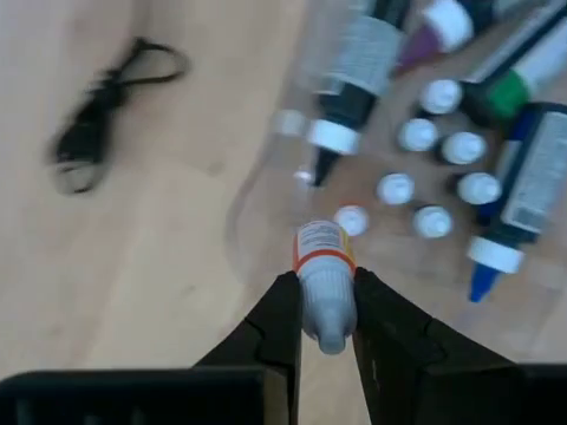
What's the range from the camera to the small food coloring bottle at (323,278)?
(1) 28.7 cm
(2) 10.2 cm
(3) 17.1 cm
(2)

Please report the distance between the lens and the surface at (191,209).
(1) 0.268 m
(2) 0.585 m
(1)

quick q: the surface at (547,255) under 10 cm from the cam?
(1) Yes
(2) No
(2)

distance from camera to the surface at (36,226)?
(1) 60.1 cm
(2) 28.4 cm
(2)

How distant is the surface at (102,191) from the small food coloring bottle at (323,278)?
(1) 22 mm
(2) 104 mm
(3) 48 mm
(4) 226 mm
(4)

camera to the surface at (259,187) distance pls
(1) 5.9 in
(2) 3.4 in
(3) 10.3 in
(3)

